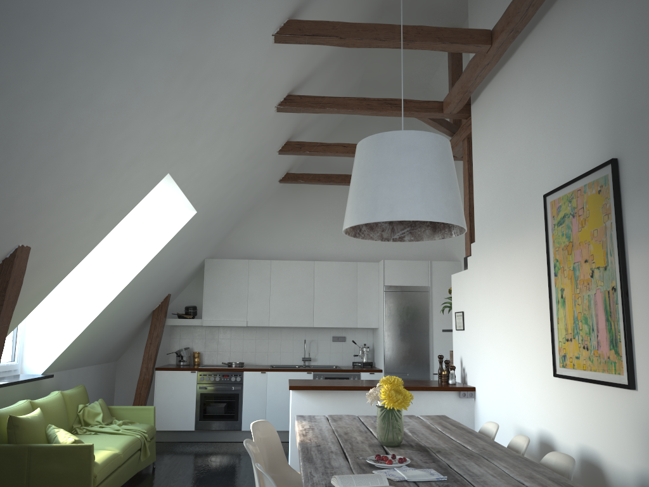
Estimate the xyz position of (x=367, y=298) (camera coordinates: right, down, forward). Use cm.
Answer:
(59, 76, 776)

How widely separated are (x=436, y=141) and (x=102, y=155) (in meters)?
1.92

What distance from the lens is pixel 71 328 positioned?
549cm

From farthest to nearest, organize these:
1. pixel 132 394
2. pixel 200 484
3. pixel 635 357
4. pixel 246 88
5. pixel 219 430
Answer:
pixel 132 394 > pixel 219 430 > pixel 200 484 > pixel 246 88 > pixel 635 357

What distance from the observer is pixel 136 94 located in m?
3.11

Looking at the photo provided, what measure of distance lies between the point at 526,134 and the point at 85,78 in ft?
9.81

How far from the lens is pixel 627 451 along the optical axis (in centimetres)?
282

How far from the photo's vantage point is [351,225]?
9.93 feet

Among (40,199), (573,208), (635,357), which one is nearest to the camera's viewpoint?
(635,357)

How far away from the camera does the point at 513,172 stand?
434 cm

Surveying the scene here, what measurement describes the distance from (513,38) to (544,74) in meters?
0.41

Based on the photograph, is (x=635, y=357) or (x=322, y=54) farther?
(x=322, y=54)

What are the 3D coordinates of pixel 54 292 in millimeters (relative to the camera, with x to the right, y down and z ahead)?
(-2655, 477, 5533)

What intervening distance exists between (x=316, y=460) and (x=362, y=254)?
18.8 feet

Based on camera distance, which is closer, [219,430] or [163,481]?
[163,481]

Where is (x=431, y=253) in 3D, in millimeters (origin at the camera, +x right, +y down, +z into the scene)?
(1595, 147, 8396)

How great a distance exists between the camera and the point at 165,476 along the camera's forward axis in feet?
17.7

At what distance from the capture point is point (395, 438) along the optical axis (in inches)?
118

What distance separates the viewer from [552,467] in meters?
2.84

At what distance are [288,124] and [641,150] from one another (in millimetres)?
4032

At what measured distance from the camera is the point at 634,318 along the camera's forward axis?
9.14 ft

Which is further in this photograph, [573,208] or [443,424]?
[443,424]

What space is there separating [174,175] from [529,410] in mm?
3193
